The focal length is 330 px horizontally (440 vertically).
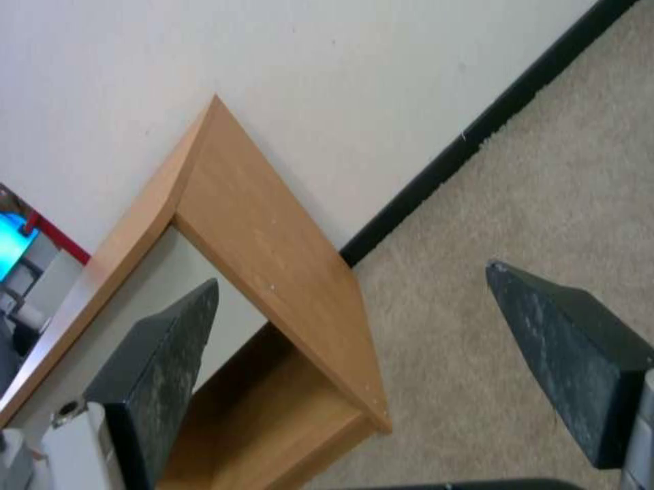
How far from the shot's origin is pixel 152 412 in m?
0.080

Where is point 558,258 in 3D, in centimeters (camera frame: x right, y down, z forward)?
(38.0, 1.4, 54.2)

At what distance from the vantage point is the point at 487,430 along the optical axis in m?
0.480

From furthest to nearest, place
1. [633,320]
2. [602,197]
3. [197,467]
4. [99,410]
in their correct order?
1. [197,467]
2. [602,197]
3. [633,320]
4. [99,410]

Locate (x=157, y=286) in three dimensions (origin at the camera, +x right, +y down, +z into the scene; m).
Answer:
(-0.200, 0.034, 0.389)

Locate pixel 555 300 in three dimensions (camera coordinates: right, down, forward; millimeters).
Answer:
(63, 11, 91)

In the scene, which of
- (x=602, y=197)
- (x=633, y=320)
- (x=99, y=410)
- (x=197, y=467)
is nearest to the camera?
(x=99, y=410)

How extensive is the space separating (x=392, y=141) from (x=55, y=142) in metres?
0.687

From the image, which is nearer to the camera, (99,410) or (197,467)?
(99,410)

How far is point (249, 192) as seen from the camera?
531 millimetres

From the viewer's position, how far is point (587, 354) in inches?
3.07

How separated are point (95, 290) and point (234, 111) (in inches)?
15.28

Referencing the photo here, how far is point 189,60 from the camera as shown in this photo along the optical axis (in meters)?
0.618

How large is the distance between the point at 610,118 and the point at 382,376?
0.555m

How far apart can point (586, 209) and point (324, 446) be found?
1.764 feet

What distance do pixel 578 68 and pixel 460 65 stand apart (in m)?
0.263

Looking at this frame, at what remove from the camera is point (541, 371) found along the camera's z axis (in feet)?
0.310

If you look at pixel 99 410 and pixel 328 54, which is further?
pixel 328 54

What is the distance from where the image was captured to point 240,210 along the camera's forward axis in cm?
47.5

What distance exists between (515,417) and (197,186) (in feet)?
1.606

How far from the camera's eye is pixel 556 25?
0.704 metres

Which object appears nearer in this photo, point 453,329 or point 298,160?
point 453,329

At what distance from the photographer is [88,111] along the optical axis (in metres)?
0.625
